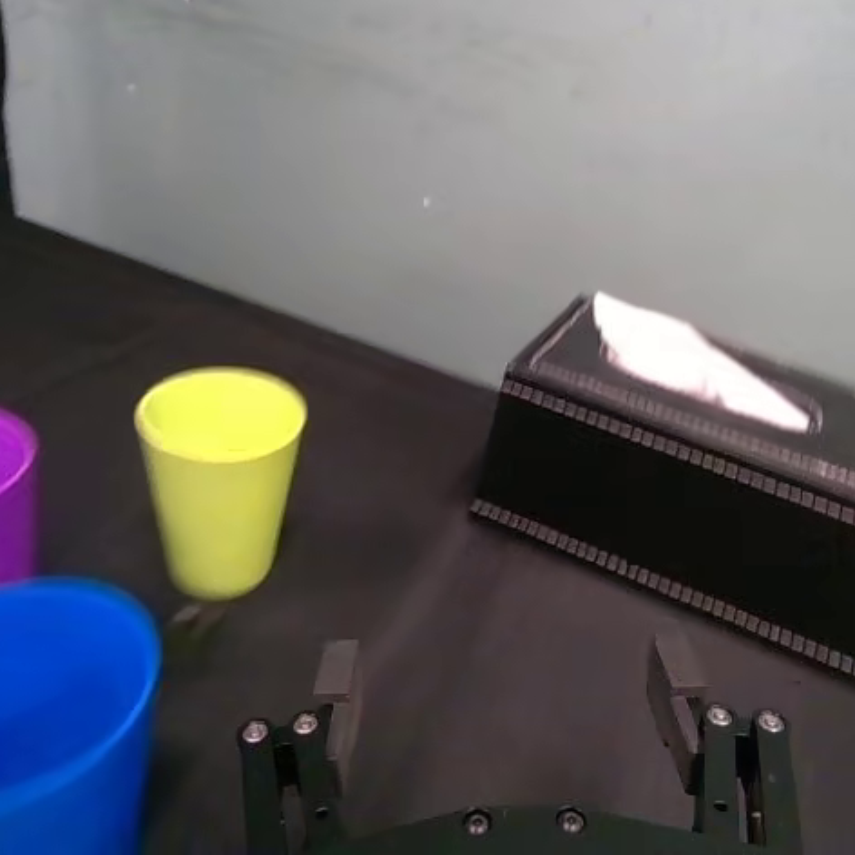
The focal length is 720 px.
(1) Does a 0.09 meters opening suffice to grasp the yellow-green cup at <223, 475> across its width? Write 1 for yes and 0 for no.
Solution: 1
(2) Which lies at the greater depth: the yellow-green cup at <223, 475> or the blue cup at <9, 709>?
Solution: The yellow-green cup
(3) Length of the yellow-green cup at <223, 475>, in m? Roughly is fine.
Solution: 0.10 meters
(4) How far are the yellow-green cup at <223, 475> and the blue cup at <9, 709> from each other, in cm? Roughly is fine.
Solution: 10 centimeters
